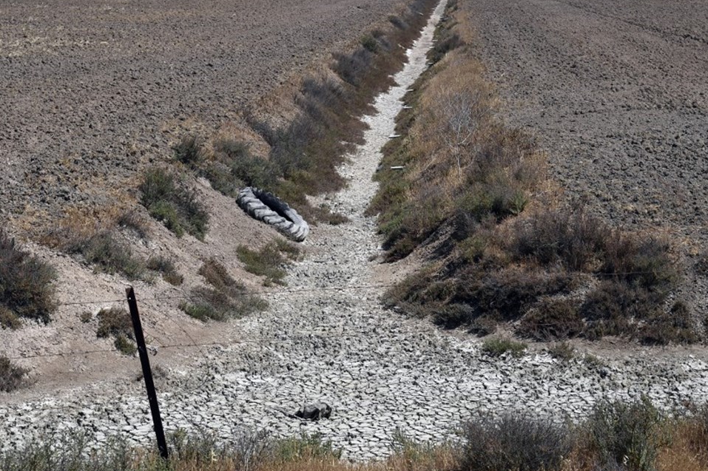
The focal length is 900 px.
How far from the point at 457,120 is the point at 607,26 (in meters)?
42.0

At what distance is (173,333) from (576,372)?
545 centimetres

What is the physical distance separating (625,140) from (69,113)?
14758 mm

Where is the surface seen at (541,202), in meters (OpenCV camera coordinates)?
(3.47, -0.60, 16.69)

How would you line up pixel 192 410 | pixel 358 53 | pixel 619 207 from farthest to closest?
pixel 358 53 > pixel 619 207 > pixel 192 410

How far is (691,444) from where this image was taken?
27.6ft

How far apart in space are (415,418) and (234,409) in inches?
84.0

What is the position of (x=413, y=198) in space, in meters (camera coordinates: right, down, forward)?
(1.29, -0.80, 19.50)

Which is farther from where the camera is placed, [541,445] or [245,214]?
[245,214]

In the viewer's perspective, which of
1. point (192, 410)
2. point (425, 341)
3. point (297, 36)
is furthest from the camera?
point (297, 36)

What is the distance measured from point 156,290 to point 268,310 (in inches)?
71.9

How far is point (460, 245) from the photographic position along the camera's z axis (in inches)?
609

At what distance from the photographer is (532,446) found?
765 cm

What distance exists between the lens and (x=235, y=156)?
2138cm

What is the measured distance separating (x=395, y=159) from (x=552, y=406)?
14.5 metres

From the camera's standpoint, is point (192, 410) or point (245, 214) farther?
point (245, 214)

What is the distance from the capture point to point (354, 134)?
94.2ft

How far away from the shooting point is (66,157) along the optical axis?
1865cm

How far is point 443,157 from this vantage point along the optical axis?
21.7m

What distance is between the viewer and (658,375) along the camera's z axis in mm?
11520

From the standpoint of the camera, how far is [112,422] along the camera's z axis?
9.89 metres

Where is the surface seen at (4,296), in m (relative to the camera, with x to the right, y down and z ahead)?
(-4.50, 0.79, 11.69)
